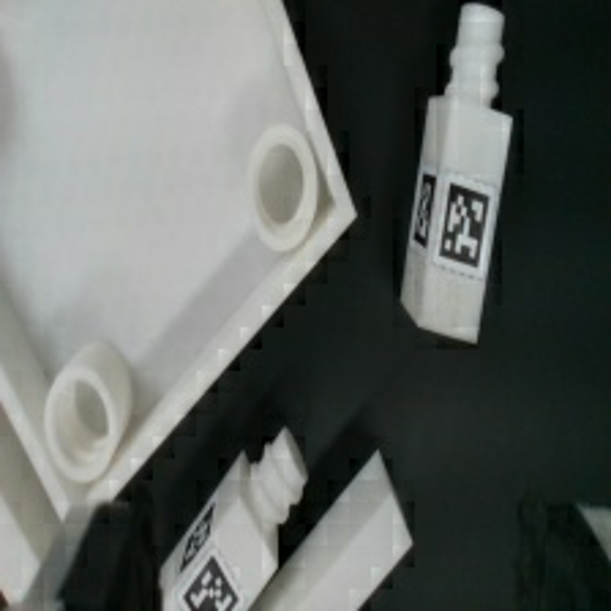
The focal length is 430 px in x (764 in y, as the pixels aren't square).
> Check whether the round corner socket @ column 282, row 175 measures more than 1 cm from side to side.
Yes.
